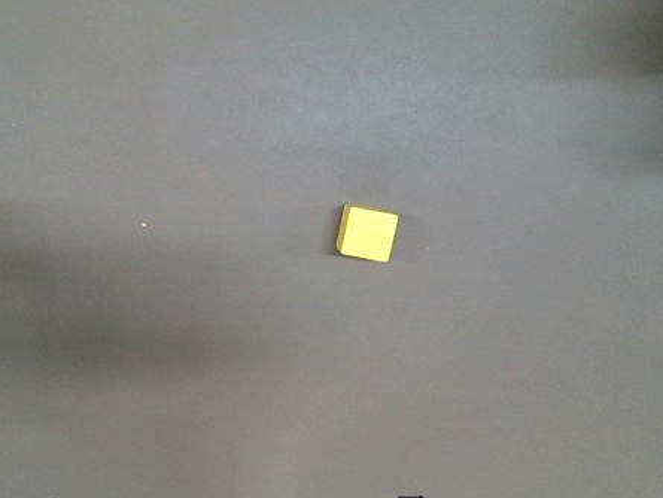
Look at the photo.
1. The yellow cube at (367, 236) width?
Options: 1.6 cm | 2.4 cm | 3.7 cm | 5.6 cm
5.6 cm
